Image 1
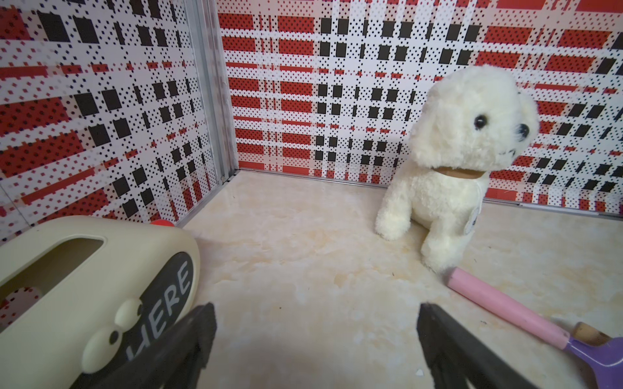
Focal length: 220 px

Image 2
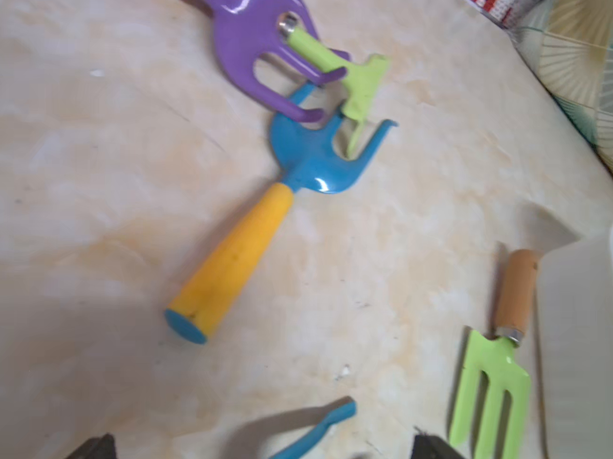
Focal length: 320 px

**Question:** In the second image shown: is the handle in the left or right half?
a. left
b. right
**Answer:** a.

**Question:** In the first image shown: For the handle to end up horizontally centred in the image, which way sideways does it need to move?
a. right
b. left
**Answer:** b.

